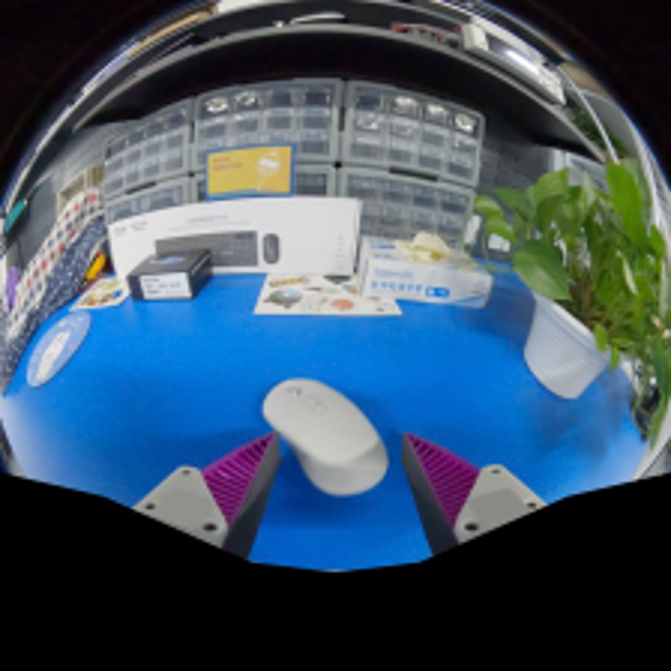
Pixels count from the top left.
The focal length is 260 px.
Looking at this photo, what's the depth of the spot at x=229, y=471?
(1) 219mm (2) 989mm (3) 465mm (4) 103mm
4
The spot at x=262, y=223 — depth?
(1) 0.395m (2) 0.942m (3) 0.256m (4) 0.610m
1
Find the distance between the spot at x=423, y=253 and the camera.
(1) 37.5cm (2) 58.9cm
1
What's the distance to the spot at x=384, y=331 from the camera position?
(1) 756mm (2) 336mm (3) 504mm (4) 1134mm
2
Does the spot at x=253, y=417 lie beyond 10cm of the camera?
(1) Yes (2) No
1
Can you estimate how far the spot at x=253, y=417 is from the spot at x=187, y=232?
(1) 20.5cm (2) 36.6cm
2
